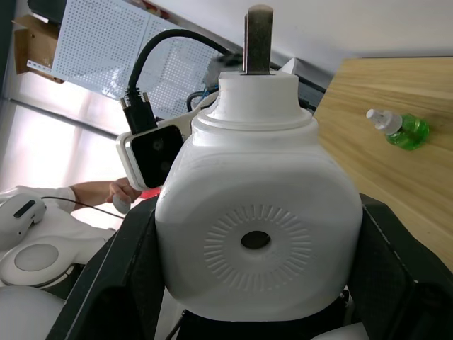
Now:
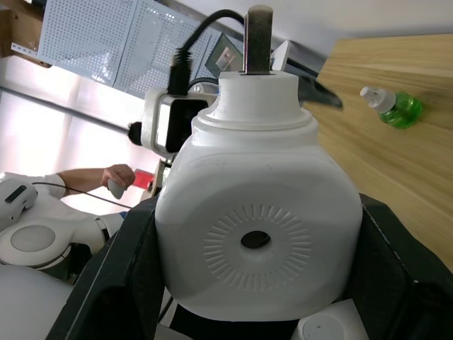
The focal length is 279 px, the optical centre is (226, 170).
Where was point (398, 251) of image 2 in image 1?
on the gripper
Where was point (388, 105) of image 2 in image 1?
[395, 127]
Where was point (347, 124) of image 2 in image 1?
[353, 143]
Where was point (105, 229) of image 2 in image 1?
hidden
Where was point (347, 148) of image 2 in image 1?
[354, 168]
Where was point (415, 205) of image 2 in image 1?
[424, 228]
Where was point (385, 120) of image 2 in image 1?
[392, 141]
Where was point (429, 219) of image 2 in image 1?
[439, 244]
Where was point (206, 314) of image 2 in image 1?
on the gripper
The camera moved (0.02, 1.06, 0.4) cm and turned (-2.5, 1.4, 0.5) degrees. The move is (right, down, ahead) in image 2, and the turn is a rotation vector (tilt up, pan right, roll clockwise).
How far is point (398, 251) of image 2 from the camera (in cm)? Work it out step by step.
Match in image 1: it moves with the camera, so can't triangulate
Depth ~ 6.0 cm
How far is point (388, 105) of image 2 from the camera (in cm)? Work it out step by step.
Match in image 1: (395, 127)
Lens distortion: small
With the camera's turn undone = (395, 127) rotated by (2.5, -1.4, -0.5) degrees = (387, 114)
Disparity in y = 114 - 105 = 9 px, too small to triangulate
Depth ~ 35.9 cm
